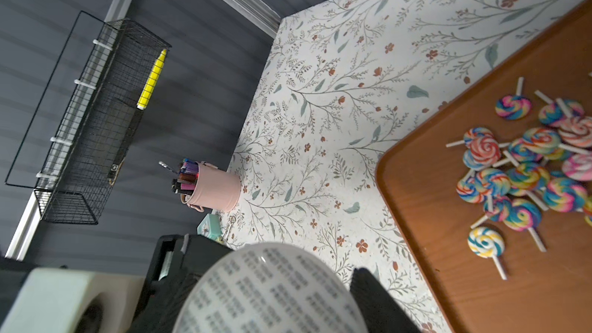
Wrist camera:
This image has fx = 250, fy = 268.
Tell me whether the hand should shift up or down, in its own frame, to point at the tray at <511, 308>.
The gripper should go down.

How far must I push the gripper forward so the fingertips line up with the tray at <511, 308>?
Something like 7.5 centimeters.

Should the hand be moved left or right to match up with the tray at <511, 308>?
Right, I think.

